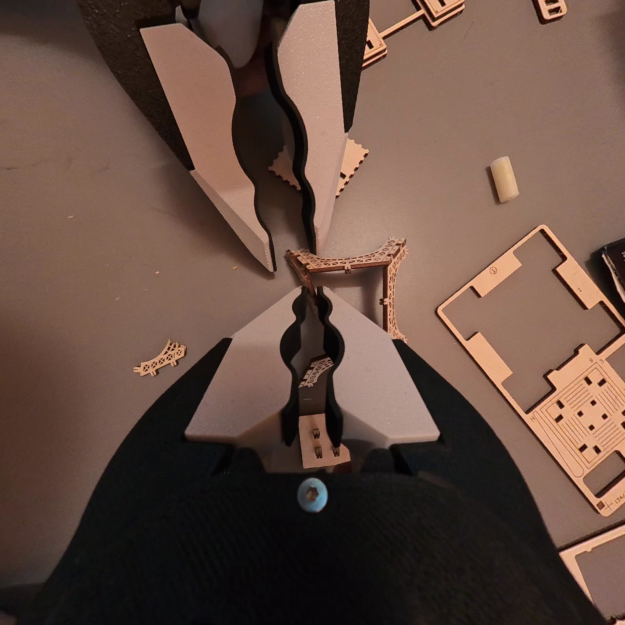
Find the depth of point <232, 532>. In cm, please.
4.5 centimetres.

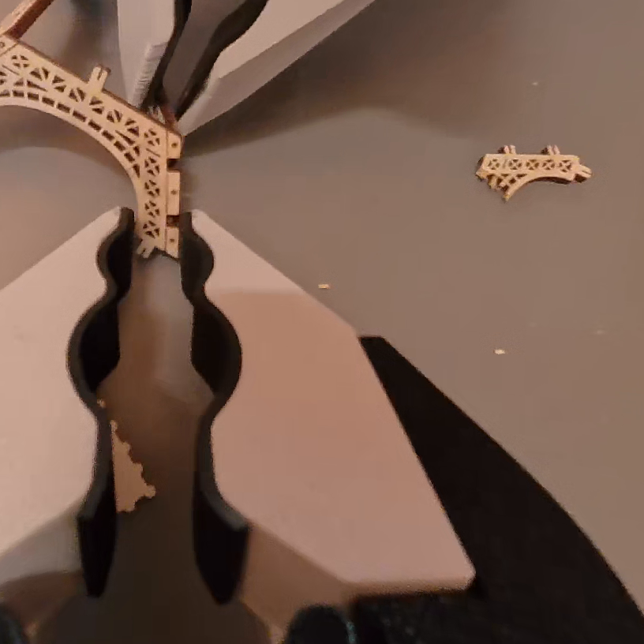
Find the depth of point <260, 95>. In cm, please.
17.3 centimetres.

